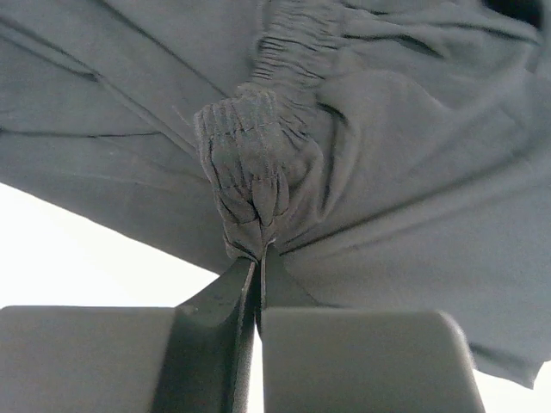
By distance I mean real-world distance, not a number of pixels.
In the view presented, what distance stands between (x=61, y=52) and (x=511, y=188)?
27.7cm

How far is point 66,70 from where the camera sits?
204 millimetres

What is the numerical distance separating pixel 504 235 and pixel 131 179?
0.755 feet

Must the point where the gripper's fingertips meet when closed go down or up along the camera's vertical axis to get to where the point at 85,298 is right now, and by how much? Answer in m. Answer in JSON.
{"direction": "down", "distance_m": 0.053}

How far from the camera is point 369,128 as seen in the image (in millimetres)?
188

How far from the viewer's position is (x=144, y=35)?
197 millimetres

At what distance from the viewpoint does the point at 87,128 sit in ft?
0.666

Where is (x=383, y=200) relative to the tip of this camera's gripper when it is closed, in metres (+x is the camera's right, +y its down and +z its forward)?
(0.068, -0.023, 0.043)

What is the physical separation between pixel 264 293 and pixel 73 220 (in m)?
0.223

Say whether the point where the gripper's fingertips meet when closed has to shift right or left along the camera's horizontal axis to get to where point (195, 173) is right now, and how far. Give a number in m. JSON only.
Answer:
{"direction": "left", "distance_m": 0.043}

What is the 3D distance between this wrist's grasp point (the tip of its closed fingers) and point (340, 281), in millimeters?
68

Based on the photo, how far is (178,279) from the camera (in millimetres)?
268

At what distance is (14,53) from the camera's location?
19.9 cm

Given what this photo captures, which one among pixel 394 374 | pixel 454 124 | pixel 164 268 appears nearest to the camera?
pixel 394 374

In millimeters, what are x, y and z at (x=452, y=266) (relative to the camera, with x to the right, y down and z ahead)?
(105, 33, 200)

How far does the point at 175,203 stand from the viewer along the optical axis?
212mm

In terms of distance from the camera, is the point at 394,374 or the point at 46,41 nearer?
the point at 394,374

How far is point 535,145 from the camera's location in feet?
0.639

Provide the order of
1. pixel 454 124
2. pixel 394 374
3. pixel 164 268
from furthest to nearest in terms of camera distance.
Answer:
pixel 164 268, pixel 454 124, pixel 394 374

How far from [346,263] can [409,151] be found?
73 millimetres

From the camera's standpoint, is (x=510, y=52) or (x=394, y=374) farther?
(x=510, y=52)

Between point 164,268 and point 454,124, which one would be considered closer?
point 454,124

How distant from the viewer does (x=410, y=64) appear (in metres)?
0.196

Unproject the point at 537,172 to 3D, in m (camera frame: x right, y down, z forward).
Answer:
(0.153, -0.023, 0.195)

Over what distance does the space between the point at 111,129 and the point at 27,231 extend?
0.402ft

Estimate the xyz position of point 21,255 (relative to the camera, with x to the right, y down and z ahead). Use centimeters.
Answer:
(-19.9, 3.5, 26.0)

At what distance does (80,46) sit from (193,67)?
0.067 meters
